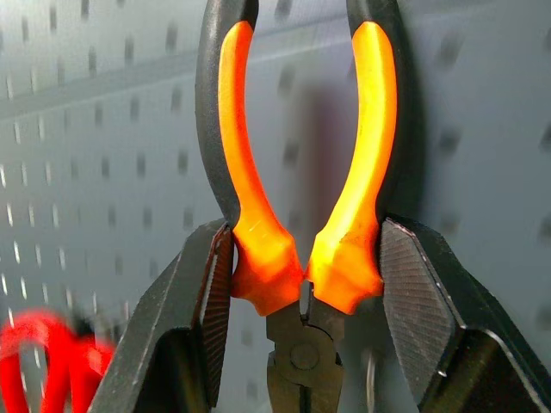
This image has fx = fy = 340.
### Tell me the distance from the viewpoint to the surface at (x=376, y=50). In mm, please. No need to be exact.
82 millimeters.

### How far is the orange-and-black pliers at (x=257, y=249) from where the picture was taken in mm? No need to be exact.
84 millimeters.

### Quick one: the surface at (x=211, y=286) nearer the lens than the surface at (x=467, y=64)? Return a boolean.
True

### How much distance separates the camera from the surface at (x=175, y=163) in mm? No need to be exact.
142 millimeters.

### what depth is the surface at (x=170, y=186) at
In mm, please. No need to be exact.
144 millimeters.

